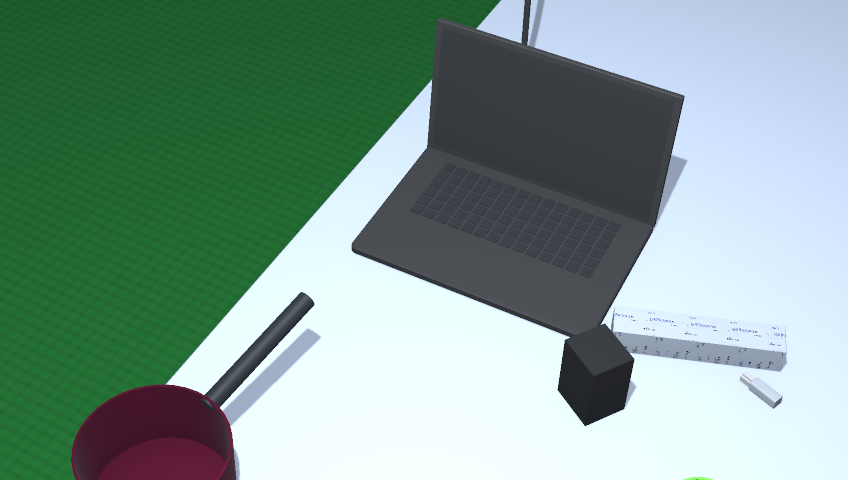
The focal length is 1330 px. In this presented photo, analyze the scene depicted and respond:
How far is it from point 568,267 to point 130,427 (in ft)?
1.944

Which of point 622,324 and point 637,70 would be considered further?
point 637,70

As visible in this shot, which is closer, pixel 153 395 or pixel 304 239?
pixel 153 395

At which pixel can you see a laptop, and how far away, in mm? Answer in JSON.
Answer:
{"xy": [528, 181], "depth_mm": 1838}

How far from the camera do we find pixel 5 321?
2721 mm

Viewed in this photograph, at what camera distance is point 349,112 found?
3.211 meters

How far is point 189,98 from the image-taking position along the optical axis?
3.237 metres

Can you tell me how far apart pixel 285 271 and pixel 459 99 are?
33.7 cm

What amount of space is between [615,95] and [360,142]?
1.500 meters

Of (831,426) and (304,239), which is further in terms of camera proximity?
(304,239)

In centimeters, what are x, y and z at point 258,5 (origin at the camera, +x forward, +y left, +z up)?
(351.4, 43.9, 62.2)

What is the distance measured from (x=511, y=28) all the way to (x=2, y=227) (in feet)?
4.493

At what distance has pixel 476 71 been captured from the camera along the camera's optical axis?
176.9cm

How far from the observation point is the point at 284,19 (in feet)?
11.392

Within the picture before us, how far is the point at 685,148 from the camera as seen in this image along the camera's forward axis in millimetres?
1913

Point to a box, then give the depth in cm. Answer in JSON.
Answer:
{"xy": [700, 338], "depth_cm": 160.9}

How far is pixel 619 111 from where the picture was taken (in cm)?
170.0

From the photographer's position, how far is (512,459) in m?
1.524

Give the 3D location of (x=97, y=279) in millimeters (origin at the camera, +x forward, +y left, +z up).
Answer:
(2808, 692, -84)
